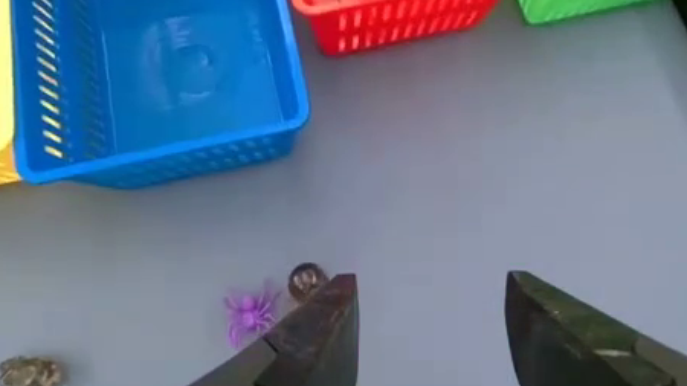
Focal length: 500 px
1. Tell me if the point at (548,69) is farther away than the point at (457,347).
yes
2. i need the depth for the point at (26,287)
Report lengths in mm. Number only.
239
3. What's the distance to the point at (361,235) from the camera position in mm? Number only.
242
